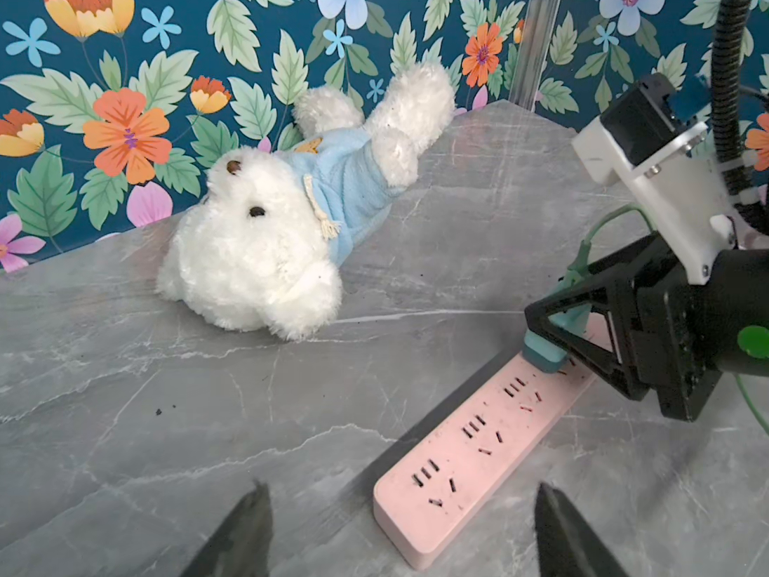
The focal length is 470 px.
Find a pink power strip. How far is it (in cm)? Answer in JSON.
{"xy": [436, 487], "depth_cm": 26.0}
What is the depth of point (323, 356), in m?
0.355
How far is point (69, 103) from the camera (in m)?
0.386
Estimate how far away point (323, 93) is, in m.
0.506
